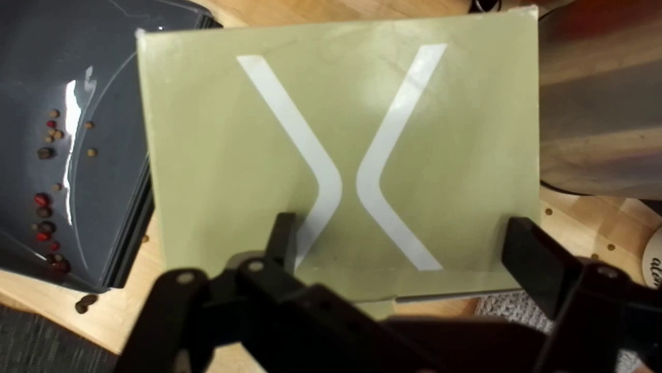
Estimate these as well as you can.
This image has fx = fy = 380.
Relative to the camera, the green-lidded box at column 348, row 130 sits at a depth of 5.8 inches.
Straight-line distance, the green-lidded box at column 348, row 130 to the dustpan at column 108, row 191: 9.6 inches.
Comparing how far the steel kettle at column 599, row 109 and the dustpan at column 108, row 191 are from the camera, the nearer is the steel kettle.
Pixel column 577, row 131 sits 9.1 inches from the camera.
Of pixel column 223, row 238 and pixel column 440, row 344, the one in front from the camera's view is pixel column 440, row 344.
